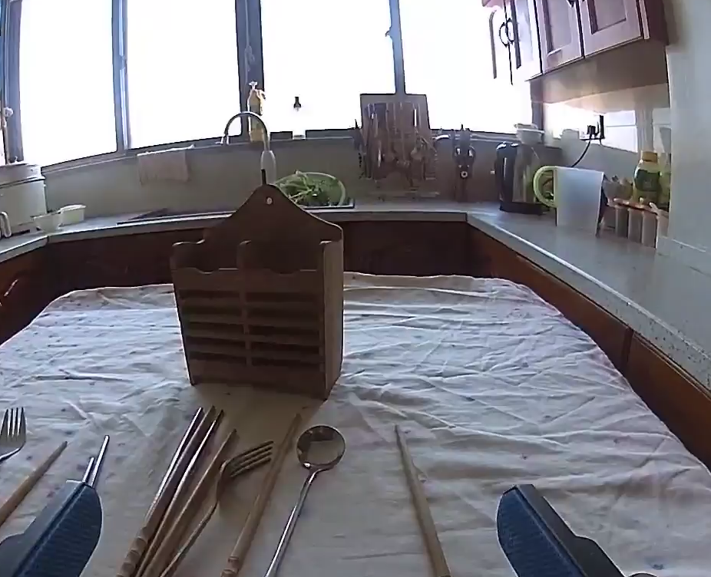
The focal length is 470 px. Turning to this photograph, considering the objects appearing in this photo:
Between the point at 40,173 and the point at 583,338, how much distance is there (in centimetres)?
242.0

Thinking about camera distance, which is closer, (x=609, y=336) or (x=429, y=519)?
(x=429, y=519)

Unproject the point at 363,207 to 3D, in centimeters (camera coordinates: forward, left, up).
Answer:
(151.1, -2.9, 26.0)

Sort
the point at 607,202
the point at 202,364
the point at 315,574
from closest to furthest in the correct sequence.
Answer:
the point at 315,574 → the point at 202,364 → the point at 607,202

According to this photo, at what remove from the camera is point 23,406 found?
0.296 meters

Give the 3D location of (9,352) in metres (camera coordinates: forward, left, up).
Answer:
(0.411, 0.373, -0.060)

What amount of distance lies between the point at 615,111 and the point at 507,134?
69.1 centimetres

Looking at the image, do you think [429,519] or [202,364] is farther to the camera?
[202,364]

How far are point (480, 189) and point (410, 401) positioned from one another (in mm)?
1735

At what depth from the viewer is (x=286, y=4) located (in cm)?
203.8

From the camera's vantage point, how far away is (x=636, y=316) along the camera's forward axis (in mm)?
411

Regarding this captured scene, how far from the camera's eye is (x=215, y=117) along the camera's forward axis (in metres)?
2.163

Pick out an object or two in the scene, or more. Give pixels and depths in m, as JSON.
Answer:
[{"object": "spoon", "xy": [289, 535], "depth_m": 0.191}, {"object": "wooden holder", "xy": [258, 313], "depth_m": 0.326}, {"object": "tablecloth", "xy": [480, 374], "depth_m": 0.367}]

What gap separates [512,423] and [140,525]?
0.233 metres

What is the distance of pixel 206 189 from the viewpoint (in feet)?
6.700

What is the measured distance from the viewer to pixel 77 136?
2.186 m

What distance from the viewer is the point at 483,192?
191.0 centimetres

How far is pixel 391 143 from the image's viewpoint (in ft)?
6.146
